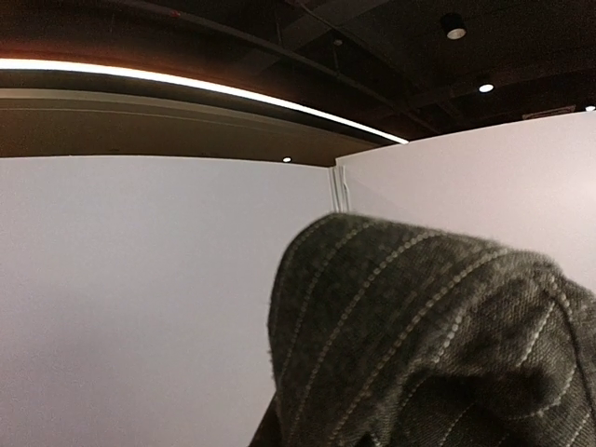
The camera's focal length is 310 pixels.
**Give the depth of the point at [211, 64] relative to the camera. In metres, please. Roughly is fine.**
Around 2.3 m.

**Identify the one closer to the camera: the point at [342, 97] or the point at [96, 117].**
The point at [96, 117].

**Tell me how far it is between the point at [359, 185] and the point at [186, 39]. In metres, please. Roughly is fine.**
Around 2.2 m.

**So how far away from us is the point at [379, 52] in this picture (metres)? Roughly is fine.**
Around 2.6 m.

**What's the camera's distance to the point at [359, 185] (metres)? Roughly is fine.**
Around 1.0 m.

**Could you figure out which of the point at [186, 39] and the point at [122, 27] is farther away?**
The point at [186, 39].

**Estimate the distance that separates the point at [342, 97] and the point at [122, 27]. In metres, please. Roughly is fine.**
Around 2.4 m.

